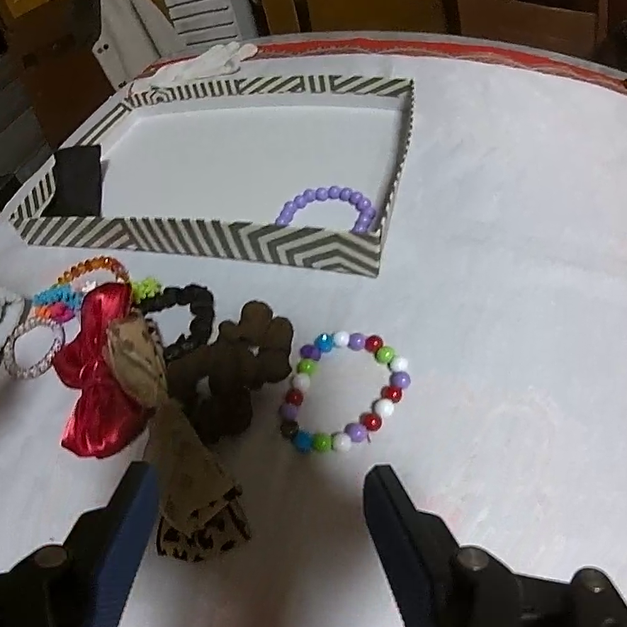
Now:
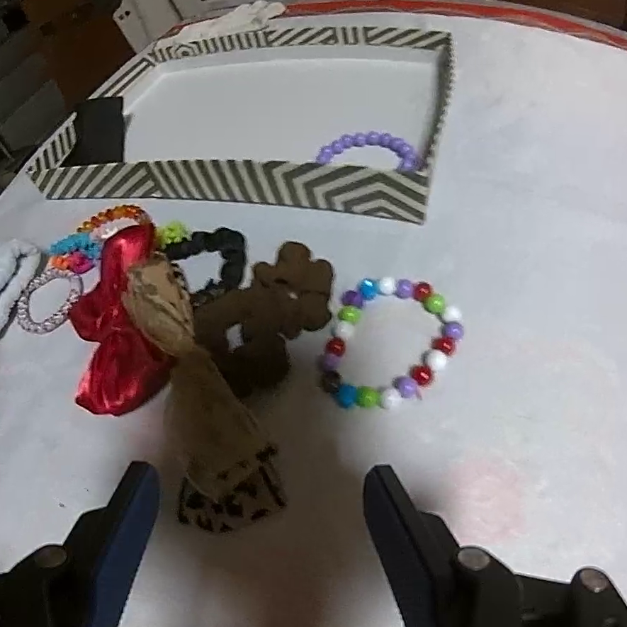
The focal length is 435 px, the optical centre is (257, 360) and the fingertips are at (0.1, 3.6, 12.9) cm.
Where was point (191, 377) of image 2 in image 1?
[165, 427]
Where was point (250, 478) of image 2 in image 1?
[218, 515]
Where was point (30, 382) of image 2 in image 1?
[19, 426]
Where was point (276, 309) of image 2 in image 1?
[240, 364]
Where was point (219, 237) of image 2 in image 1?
[189, 293]
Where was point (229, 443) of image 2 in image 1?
[199, 486]
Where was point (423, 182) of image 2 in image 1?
[376, 241]
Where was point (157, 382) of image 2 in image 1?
[135, 430]
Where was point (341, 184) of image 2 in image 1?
[300, 243]
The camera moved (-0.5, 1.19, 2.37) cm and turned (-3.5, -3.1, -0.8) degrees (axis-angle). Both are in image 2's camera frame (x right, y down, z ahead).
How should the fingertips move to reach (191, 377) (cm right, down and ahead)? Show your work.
In image 1: (165, 427)
Lens distortion: too large to triangulate
Depth by eye ≈ 17.8 cm
Right of the camera = (x − centre x) × depth / focal length = (191 − 257) × 17.8 / 435 = -2.7 cm
Down from the camera = (y − centre y) × depth / focal length = (377 − 360) × 17.8 / 435 = 0.7 cm
From the fingertips = (right, down, depth) − fingertips = (-2.7, 0.7, 17.8) − (0.1, 3.6, 12.9) = (-2.8, -2.9, 4.9) cm
Between the fingers? no
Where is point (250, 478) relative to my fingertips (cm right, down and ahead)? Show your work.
In image 1: (218, 515)
Lens distortion: small
With the camera's turn undone = (218, 515) rotated by (3.5, 3.1, 0.8) degrees = (240, 485)
Parallax in x = 240 − 250 = -10 px
Pixels from centre = 240 − 257 = -17 px
Depth = (focal length × move right − pixels from centre × move ahead) / parallax = (435 × (-0.5) − (-17) × 2.37) / (-10) = (-217.5 − (-40.29)) / (-10) = -177.21 / (-10) = 17.7 cm
Right of the camera ≈ -0.3 cm
Down from the camera ≈ 5.0 cm
From the fingertips = (right, down, depth) − fingertips = (-0.3, 5.0, 17.7) − (0.1, 3.6, 12.9) = (-0.4, 1.4, 4.8) cm
Between the fingers? no
